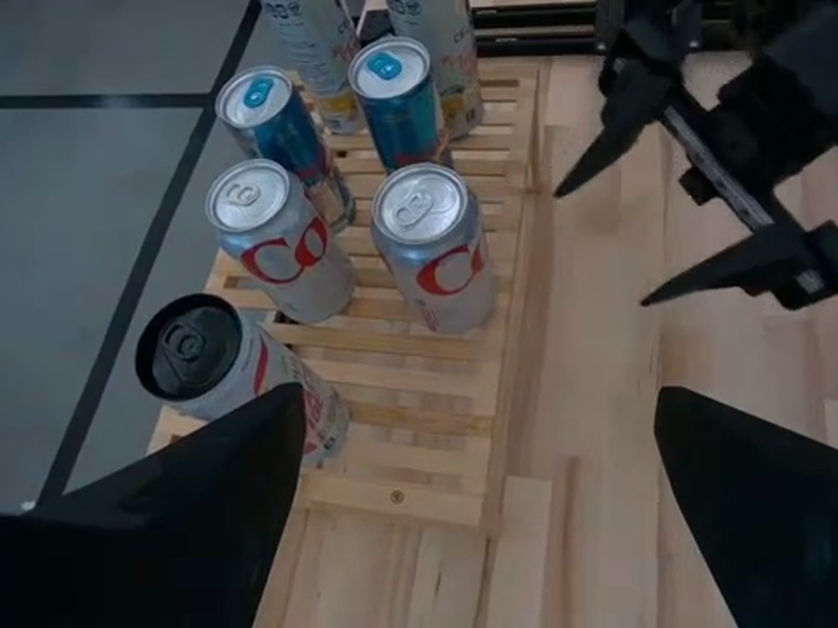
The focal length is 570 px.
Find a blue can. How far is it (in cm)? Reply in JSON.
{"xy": [391, 67], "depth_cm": 34.6}
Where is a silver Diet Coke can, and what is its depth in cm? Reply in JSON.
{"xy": [208, 358], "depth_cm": 25.9}
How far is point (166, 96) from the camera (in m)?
2.224
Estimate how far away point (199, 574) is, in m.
0.067
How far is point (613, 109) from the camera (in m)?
0.329
